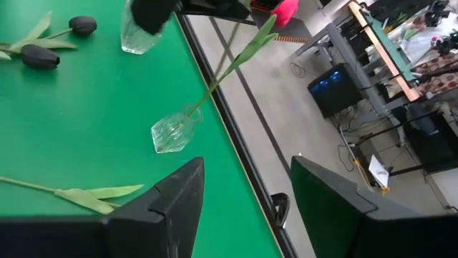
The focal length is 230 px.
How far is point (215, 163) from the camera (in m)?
0.496
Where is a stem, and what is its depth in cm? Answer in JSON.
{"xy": [41, 187], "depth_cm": 31.1}
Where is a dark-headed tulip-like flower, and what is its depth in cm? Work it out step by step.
Pixel: (40, 58)
Edges: (36, 68), (42, 48)
Apparent size = √((42 - 36)² + (68 - 48)²) = 21 px
Actual size ≈ 3.3 cm
Depth = focal length × actual size / apparent size = 230 × 3.3 / 21 = 36.1 cm
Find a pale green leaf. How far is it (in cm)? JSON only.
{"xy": [76, 196], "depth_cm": 32.9}
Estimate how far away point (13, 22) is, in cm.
37.6
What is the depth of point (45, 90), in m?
0.362
